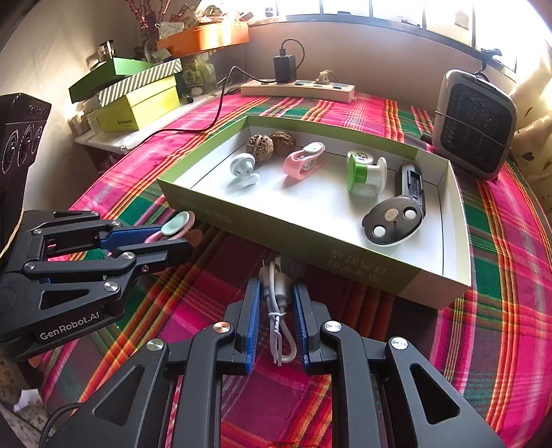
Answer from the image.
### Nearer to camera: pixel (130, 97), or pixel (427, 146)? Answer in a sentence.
Between pixel (130, 97) and pixel (427, 146), the one more in the foreground is pixel (427, 146).

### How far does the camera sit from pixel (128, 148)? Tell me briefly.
Looking through the camera, pixel (128, 148) is about 35.5 centimetres away.

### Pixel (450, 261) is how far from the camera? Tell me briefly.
Judging by eye, pixel (450, 261) is 11.8 centimetres from the camera.

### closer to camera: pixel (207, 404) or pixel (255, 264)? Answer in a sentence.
In the depth comparison of pixel (207, 404) and pixel (255, 264), the closer one is pixel (207, 404).

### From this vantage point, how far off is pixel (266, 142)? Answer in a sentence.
In this image, the depth of pixel (266, 142) is roughly 20.5 centimetres.

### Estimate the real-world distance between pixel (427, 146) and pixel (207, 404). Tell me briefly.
The Euclidean distance from pixel (427, 146) to pixel (207, 404) measures 35.2 centimetres.

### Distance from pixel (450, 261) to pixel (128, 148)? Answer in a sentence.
Taking depth into account, pixel (128, 148) and pixel (450, 261) are 52.1 centimetres apart.

